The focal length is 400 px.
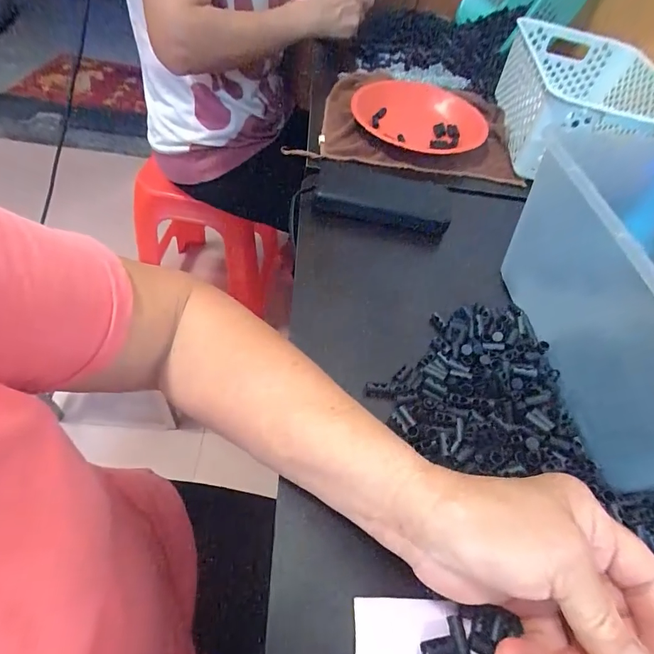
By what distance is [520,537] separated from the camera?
0.594 feet

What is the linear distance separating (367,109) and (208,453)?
0.870 meters

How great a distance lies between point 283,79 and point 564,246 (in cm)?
66.6

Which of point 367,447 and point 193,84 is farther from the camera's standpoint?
point 193,84

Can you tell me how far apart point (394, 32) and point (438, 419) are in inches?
29.63

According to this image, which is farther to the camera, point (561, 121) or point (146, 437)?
point (146, 437)

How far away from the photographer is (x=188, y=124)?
78.3 cm

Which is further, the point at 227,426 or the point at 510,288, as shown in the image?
the point at 510,288

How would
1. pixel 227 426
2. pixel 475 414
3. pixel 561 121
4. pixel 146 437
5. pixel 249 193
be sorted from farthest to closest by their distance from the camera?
pixel 146 437
pixel 249 193
pixel 561 121
pixel 475 414
pixel 227 426

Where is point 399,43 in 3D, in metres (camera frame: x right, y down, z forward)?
(0.137, -0.535, 0.761)

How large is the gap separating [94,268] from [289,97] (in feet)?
2.542

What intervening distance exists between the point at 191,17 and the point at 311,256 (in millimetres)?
451

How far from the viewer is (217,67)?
691 millimetres

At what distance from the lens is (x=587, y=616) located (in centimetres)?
17.7

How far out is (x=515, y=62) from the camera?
694 mm

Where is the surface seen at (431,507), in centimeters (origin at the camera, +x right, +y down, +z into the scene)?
(5.1, 8.8, 19.7)

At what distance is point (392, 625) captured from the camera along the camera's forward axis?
0.232m

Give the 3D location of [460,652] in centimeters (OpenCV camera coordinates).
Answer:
(7.4, 18.2, 22.6)

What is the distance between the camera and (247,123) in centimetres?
82.2

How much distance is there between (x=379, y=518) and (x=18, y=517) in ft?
0.552

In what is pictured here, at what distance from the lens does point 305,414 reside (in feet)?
0.785

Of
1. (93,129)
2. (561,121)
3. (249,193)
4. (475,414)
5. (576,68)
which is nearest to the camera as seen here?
(475,414)

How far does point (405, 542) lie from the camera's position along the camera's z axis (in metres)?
0.205
